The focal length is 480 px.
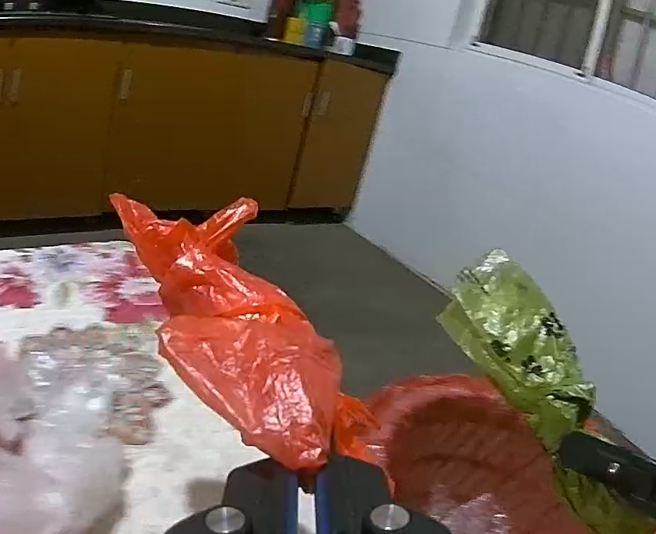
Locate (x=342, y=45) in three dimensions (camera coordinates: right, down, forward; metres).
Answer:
(0.076, -1.012, 2.028)

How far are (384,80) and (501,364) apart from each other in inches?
77.89

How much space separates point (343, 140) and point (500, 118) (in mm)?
702

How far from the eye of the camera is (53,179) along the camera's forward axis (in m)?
1.406

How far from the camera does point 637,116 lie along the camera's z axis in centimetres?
121.1

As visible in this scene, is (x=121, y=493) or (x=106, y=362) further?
(x=106, y=362)

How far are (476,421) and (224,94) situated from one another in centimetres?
153.6

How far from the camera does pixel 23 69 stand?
118.1 centimetres

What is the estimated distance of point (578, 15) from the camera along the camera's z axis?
149.4cm

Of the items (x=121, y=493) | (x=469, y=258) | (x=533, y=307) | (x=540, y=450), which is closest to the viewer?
(x=121, y=493)

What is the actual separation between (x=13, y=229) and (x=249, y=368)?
1.704 meters

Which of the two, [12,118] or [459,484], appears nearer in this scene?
[459,484]

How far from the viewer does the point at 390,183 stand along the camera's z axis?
207.3 cm

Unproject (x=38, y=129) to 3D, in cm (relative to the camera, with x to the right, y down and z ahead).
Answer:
(-92.1, -46.4, 130.1)

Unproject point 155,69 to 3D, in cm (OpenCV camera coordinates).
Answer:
(-56.9, -67.6, 145.0)

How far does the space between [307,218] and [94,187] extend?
1.010 meters

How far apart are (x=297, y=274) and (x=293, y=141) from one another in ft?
1.901

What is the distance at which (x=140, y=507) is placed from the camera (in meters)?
0.221

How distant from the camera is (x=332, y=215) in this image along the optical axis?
2316 millimetres

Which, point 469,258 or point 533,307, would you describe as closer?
point 533,307

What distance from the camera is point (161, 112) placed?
60.63 inches

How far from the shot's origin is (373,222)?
2171 millimetres

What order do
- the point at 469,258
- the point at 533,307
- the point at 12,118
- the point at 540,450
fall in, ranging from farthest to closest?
the point at 469,258 → the point at 12,118 → the point at 540,450 → the point at 533,307
